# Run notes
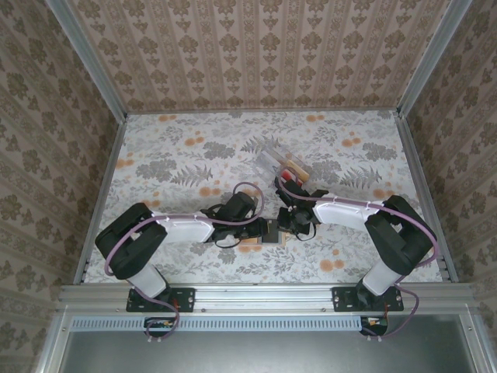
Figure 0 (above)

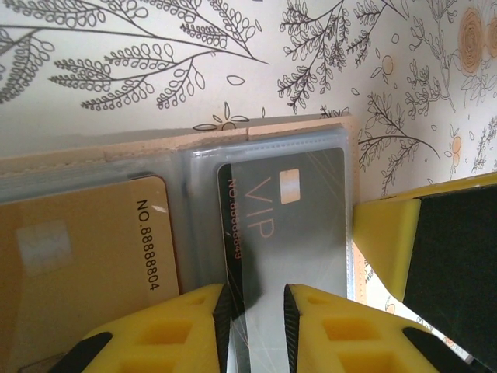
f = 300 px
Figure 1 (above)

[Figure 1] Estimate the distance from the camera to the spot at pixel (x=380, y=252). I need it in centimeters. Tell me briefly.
Its depth is about 10.9 centimeters.

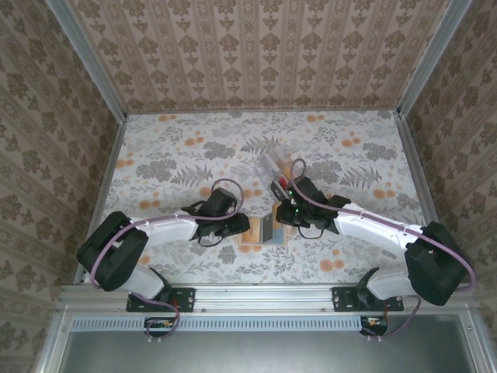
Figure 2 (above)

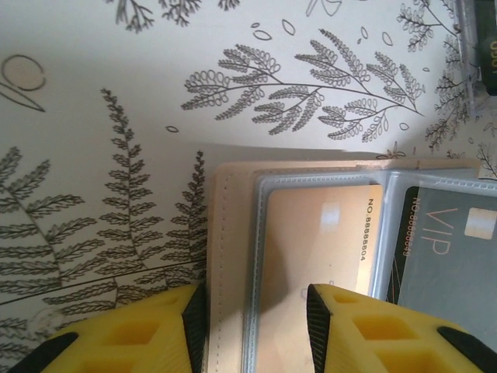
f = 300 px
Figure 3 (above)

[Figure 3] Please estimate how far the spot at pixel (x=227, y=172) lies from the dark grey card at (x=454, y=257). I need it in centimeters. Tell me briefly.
~9.1 centimeters

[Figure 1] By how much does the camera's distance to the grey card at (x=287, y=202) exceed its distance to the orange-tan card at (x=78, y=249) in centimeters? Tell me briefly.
The gap is 3.4 centimeters.

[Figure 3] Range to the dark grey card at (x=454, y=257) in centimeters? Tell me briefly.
The depth is 11.0 centimeters.

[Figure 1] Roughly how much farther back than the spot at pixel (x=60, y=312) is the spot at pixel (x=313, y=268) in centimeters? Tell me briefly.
By about 4.7 centimeters.

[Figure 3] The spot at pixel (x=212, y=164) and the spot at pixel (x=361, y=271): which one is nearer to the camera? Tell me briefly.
I'd say the spot at pixel (x=212, y=164).

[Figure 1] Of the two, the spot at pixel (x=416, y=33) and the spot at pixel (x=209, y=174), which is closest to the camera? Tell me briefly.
The spot at pixel (x=209, y=174), I think.

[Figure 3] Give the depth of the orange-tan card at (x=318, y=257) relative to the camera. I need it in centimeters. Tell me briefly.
Somewhere near 10.4 centimeters.

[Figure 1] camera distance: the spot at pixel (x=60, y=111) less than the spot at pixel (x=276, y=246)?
yes

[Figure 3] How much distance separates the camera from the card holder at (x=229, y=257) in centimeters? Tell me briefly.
The camera is 8.8 centimeters from the card holder at (x=229, y=257).

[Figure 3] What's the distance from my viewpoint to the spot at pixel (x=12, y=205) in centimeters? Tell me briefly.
Around 6.7 centimeters.

